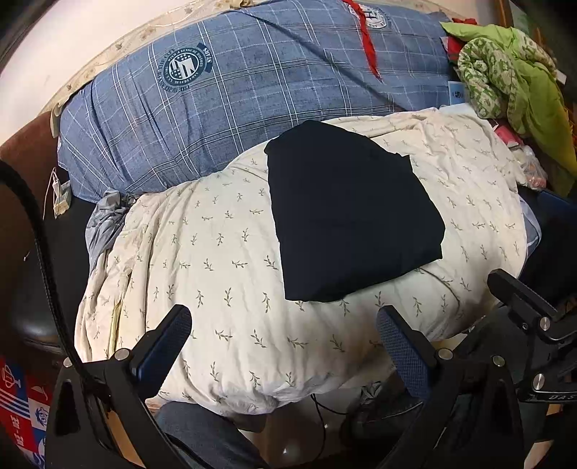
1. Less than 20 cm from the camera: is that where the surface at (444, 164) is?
nope
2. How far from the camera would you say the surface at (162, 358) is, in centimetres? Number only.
7.2
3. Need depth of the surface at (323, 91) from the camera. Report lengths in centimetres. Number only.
49.0
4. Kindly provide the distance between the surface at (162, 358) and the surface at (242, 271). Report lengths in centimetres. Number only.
24.4
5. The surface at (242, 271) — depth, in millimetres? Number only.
316
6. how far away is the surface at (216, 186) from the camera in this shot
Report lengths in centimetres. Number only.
48.7
